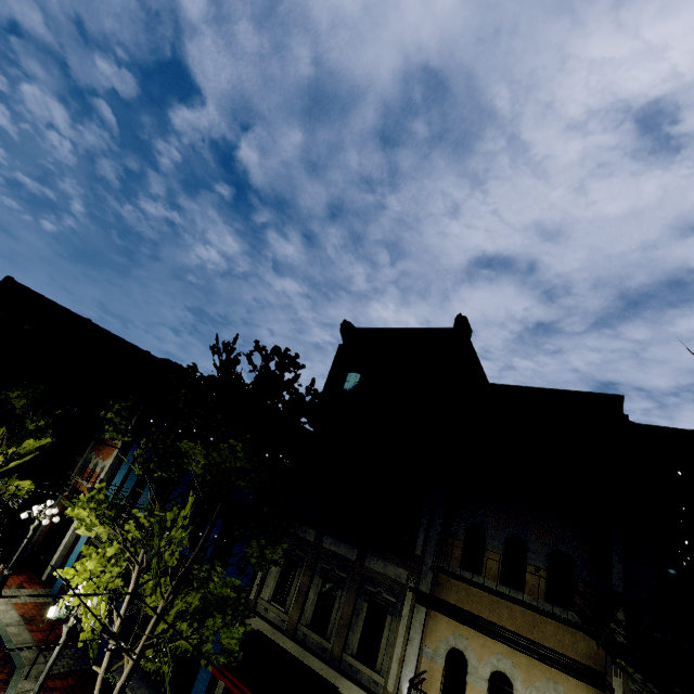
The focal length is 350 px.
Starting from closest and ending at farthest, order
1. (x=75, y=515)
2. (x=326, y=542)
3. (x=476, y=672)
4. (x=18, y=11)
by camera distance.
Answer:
1. (x=476, y=672)
2. (x=75, y=515)
3. (x=326, y=542)
4. (x=18, y=11)

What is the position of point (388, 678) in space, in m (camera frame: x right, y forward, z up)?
(1.02, 8.50, -8.11)

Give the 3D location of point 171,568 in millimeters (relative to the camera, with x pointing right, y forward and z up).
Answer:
(-6612, 13102, -8373)

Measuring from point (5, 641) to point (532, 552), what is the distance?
17213 mm

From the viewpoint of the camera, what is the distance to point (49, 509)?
15.2 meters

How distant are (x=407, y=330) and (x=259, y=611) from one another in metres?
10.6

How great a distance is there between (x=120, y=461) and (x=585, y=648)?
21.3 meters

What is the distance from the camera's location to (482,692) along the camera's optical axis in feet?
25.5

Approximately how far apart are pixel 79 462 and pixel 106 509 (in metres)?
7.43

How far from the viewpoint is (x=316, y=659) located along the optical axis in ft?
30.7

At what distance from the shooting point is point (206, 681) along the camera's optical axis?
1027cm

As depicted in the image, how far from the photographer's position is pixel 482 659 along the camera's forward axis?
8.04 metres

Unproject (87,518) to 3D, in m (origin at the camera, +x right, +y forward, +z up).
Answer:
(-6.71, 8.97, -4.44)

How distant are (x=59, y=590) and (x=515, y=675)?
18509mm

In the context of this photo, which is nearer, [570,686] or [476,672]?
[570,686]

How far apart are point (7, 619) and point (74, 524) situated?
501 centimetres

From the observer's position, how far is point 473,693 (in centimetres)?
784

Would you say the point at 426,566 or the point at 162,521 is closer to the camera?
the point at 162,521

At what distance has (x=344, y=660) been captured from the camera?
30.5ft

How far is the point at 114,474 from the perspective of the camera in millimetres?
19234

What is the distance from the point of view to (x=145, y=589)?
10.1 metres

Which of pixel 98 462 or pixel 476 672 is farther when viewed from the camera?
pixel 98 462

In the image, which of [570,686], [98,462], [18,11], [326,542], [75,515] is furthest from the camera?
[18,11]
